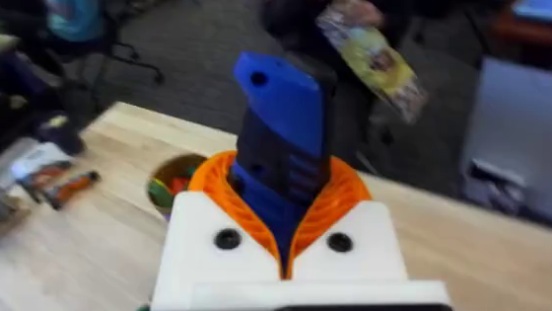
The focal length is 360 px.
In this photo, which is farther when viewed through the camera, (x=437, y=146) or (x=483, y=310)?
(x=437, y=146)

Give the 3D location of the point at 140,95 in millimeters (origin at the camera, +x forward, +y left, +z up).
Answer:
(3101, 1167, 519)

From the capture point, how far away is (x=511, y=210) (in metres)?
1.386

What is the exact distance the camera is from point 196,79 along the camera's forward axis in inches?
123.06

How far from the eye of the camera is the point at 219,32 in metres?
3.679

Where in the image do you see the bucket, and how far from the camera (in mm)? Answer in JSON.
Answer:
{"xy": [169, 185], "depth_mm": 745}

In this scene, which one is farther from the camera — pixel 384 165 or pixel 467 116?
pixel 467 116

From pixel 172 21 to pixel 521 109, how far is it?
12.303ft

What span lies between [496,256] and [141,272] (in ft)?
2.043

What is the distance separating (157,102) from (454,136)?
2.250 m

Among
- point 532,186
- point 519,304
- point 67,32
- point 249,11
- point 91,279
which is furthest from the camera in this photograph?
point 249,11

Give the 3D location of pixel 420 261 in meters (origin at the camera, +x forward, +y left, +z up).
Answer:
(0.604, -0.241, -0.176)

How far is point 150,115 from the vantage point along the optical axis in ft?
3.481

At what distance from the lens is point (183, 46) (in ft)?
11.850

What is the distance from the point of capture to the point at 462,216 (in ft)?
2.122

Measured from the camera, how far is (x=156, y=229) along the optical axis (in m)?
0.755

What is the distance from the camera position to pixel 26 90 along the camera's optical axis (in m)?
2.700

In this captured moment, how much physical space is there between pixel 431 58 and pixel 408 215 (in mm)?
2484

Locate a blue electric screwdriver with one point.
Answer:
(279, 123)
